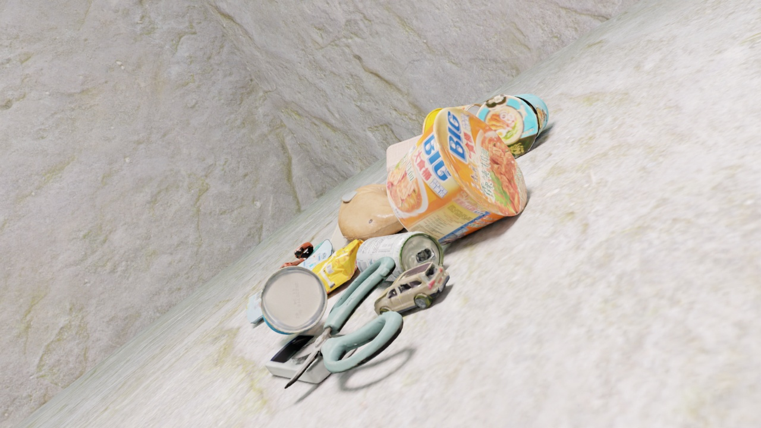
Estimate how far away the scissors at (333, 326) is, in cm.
53.6
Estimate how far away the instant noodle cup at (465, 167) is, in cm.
66.9
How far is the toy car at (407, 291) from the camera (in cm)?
56.5
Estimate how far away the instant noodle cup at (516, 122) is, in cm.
95.9
